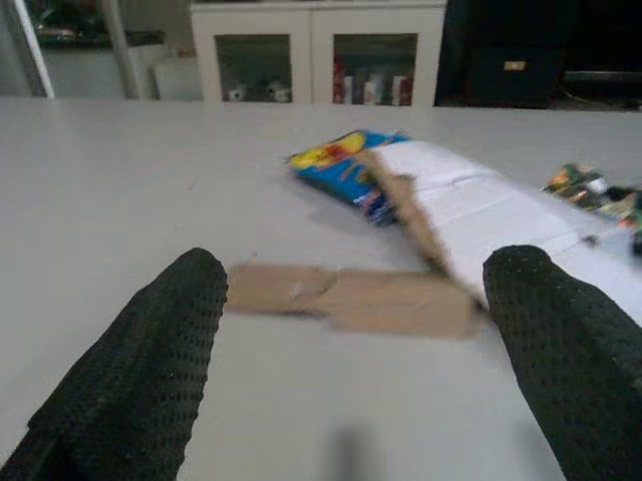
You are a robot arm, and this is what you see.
The cardboard strip located at (351,297) and pixel (403,209): how much farther off is the second one?
a. 2.2 in
b. 1.3 in

a. 2.2 in

depth of pixel (613,332)
a. 2.5 in
b. 21.4 in
c. 10.5 in
d. 5.1 in

a. 2.5 in

Given 5 in, is pixel (630,206) nearer the camera than that?
a. No
b. Yes

a. No

